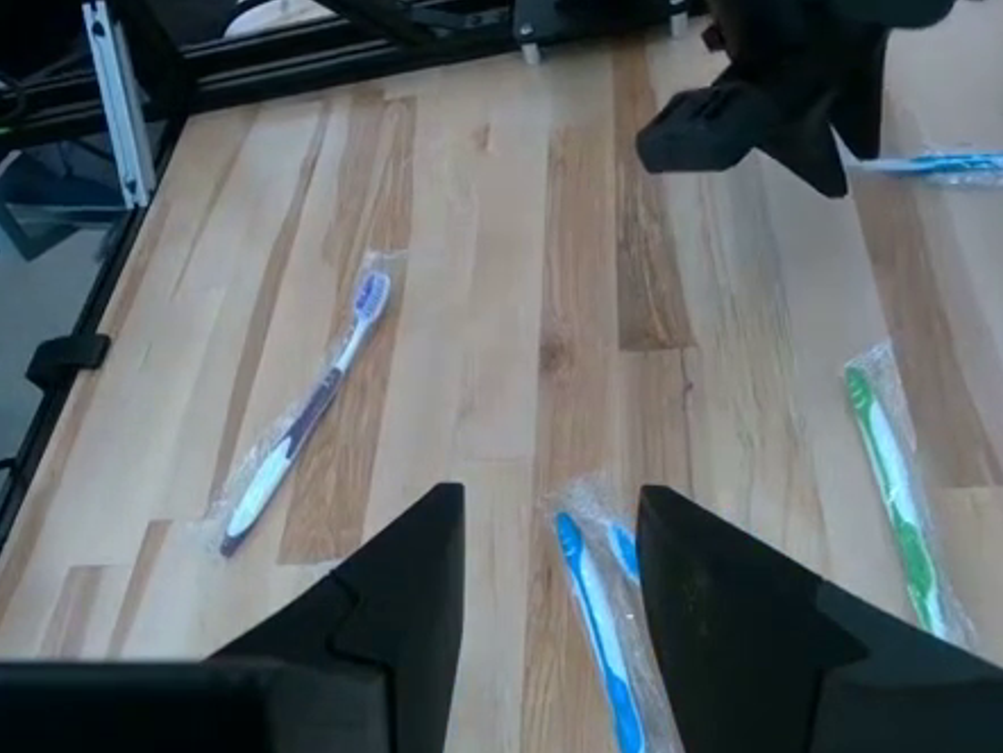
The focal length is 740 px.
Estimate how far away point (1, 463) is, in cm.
46.3
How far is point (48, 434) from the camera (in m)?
0.47
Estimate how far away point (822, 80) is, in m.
0.32
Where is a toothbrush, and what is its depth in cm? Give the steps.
Position in the image: (373, 293)
Edge pixels: (227, 557), (383, 276)
Apparent span = √((383 − 227)² + (557 − 276)²) = 321 px
Physical span ≈ 18.4 cm
Depth = focal length × physical span ÷ apparent span = 740 × 18.4 ÷ 321 = 42.4 cm
